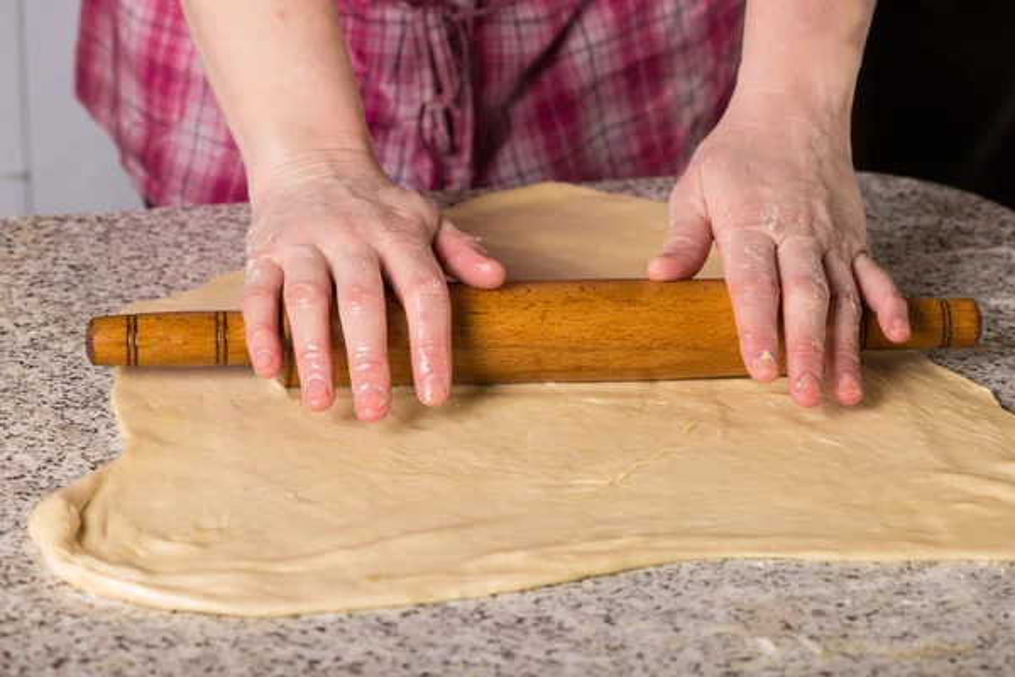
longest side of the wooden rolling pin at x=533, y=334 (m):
0.43
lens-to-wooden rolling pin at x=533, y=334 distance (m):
0.96
